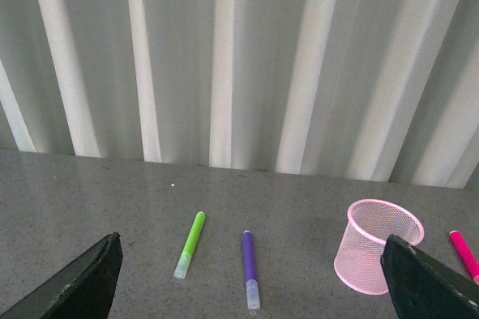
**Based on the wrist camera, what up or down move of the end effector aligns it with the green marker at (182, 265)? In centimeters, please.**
25.1 centimeters down.

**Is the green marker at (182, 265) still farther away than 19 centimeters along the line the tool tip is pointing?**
Yep.

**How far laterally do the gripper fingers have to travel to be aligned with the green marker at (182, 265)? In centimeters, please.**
5.8 centimeters left.

